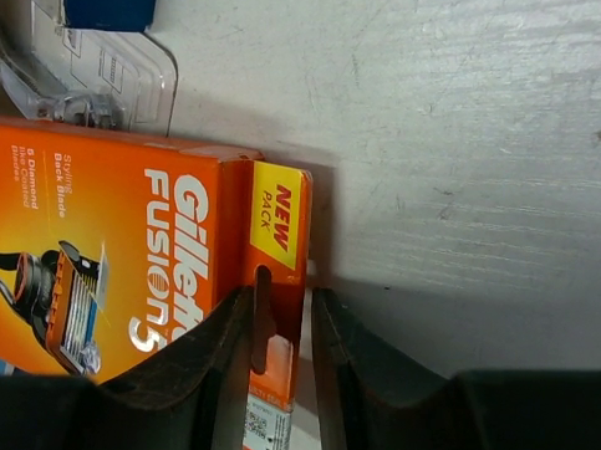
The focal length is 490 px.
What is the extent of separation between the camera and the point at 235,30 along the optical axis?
0.149 meters

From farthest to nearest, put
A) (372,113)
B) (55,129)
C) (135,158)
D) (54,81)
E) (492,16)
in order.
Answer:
(54,81), (55,129), (135,158), (372,113), (492,16)

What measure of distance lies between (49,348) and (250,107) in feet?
0.404

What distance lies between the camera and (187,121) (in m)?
0.176

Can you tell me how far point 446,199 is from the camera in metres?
0.117

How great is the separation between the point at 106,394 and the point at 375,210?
0.328 feet

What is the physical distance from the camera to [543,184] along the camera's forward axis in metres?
0.102

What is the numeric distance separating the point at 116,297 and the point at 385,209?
0.314 feet

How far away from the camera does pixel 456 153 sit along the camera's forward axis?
0.112 metres

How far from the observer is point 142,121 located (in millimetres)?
191

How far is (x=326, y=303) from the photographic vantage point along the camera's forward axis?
0.403ft

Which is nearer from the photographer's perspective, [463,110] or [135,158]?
[463,110]

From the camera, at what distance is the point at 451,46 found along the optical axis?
107 millimetres

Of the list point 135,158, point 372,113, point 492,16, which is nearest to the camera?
point 492,16

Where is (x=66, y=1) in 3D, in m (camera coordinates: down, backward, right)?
(-0.070, -0.150, -0.073)

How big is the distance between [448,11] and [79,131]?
0.421 ft

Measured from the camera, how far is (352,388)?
0.075m

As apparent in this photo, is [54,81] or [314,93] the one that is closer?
[314,93]

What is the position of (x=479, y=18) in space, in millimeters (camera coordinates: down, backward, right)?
(-43, -102, 37)

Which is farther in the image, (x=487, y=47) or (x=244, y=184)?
(x=244, y=184)

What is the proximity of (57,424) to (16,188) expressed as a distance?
172 mm

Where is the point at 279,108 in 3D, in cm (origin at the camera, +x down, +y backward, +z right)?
(-3.4, -14.5, -0.6)

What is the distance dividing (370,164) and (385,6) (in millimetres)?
38
